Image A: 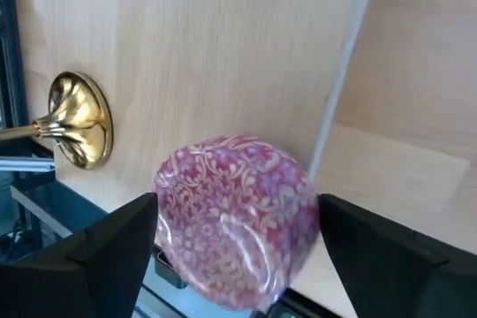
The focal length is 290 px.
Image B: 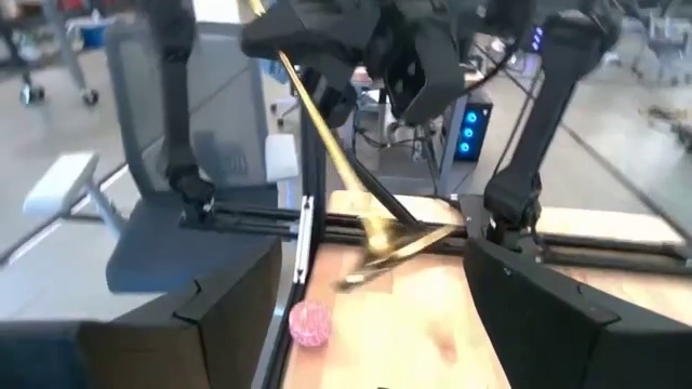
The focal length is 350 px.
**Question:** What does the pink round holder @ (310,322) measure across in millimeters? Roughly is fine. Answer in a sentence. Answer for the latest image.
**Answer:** The pink round holder @ (310,322) has a width of 60 millimeters.

